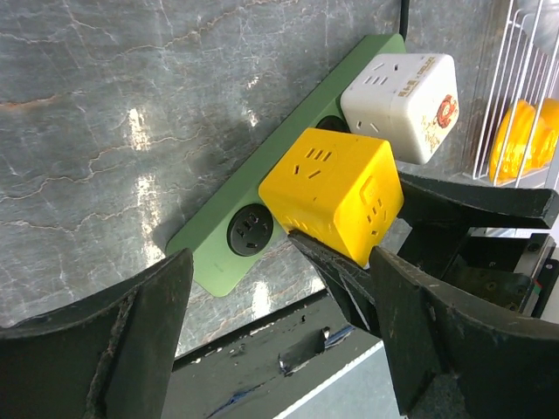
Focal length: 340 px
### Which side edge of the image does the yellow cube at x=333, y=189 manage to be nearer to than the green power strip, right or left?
right

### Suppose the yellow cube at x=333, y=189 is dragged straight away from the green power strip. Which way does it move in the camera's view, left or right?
right

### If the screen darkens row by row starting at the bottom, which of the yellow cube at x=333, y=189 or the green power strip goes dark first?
the green power strip

